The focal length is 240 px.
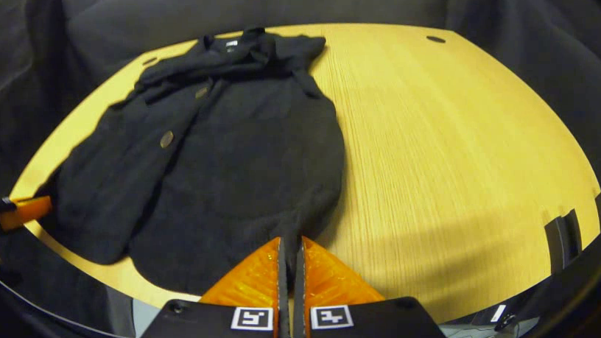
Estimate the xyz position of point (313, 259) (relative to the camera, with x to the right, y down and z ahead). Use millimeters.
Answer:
(7, 54, 121)

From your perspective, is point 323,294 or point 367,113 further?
point 367,113

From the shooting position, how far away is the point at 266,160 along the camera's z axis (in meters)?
0.237

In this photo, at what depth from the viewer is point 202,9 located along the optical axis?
0.622 meters

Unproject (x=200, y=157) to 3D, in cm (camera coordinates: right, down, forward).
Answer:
(-10.6, -1.4, 24.5)

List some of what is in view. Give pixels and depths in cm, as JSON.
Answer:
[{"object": "garment", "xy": [217, 155], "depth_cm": 24.6}, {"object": "table", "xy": [468, 155], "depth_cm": 23.1}]

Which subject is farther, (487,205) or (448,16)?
(448,16)

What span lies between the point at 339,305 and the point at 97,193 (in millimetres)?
288

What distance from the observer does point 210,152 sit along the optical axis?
24.9cm

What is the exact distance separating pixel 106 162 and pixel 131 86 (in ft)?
1.212

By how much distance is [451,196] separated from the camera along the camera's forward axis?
19.7cm

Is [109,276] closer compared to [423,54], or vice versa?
[109,276]

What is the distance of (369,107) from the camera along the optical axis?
1.027 feet

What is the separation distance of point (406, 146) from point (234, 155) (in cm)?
18.5

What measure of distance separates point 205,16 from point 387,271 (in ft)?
3.079

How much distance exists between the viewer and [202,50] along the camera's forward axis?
0.537 meters

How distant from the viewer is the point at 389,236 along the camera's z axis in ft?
0.587

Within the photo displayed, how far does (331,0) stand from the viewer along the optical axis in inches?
23.49
